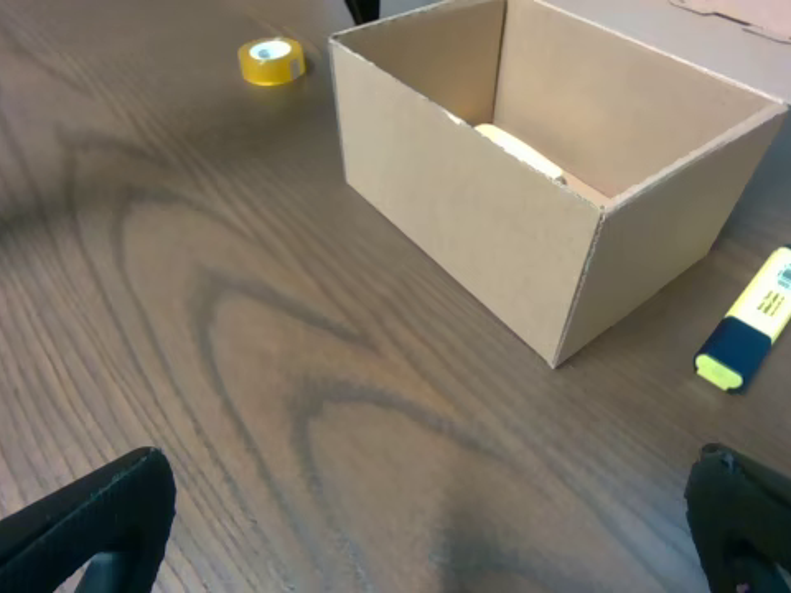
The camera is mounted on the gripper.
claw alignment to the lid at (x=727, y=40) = 18.1 cm right, 7.8 cm up
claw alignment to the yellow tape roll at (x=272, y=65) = 13.0 cm left, 6.1 cm up
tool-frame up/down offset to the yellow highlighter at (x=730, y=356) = 6.1 cm down
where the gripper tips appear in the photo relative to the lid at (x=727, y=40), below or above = below
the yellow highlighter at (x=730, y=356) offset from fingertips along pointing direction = 14.7 cm
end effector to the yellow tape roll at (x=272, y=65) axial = 41.5 cm
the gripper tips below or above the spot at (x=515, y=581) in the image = above
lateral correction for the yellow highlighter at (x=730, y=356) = 14.5 cm right
